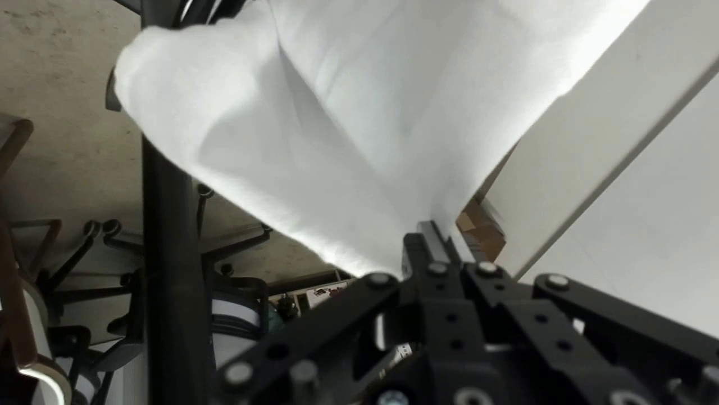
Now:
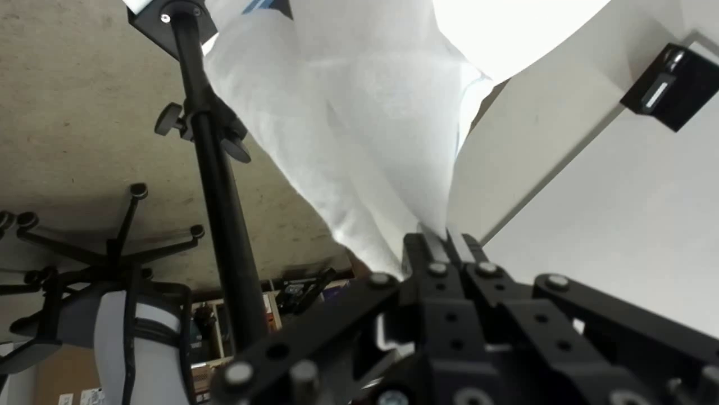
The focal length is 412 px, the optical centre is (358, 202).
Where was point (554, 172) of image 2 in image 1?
[664, 117]
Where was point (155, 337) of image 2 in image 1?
[233, 332]
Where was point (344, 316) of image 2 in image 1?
on the gripper
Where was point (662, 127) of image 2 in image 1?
out of view
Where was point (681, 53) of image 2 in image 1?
out of view
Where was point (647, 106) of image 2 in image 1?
out of view
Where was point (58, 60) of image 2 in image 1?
[108, 68]
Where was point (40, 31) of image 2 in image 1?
[86, 41]
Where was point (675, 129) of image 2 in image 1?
out of view
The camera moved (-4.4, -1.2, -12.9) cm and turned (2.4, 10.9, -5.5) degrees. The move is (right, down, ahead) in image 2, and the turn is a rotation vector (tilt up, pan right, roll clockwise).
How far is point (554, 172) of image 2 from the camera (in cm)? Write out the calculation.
In image 1: (664, 117)
Lens distortion: small
Corrected for the turn = (664, 117) rotated by (-2.4, -10.9, 5.5) degrees = (560, 166)
Shift in x = 560 - 554 = 6 px, too small to triangulate
Depth ≈ 144.6 cm
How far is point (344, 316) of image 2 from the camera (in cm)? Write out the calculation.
In image 1: it moves with the camera, so can't triangulate
Depth ≈ 10.3 cm
